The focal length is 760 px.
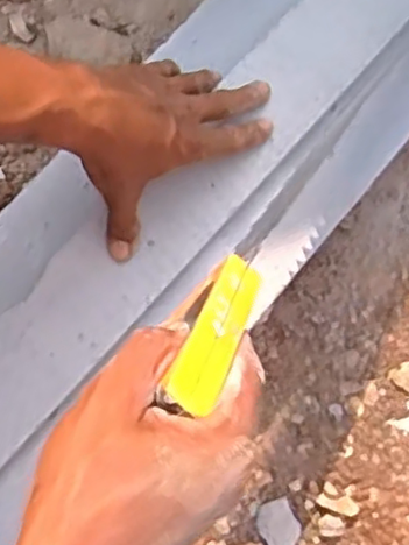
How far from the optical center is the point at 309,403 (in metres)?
0.660

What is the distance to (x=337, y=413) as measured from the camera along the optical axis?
2.158ft

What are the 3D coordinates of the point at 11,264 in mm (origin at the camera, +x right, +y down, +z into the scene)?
(-145, -6, 560)

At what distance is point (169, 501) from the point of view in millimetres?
301

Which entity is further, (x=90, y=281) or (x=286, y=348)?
(x=286, y=348)

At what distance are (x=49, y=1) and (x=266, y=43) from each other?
0.234 meters

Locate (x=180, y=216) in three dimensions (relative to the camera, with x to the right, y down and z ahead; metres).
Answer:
(-0.018, -0.042, 0.556)

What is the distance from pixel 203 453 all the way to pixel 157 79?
28.3cm

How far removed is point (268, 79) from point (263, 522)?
0.352 m

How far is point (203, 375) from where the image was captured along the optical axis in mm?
335

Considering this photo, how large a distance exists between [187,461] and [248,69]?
1.200ft

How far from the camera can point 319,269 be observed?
0.670 meters

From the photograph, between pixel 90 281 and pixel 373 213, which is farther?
pixel 373 213

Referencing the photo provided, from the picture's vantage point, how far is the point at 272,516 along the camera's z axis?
64.2 cm

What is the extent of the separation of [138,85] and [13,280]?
0.182 metres

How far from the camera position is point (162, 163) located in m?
0.488

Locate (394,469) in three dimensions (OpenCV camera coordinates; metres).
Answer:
(0.151, 0.157, 0.657)

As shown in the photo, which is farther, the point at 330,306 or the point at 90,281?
the point at 330,306

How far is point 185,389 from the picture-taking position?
32.4 cm

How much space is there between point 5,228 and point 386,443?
35.4cm

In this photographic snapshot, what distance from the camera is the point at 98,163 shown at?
46.2 cm
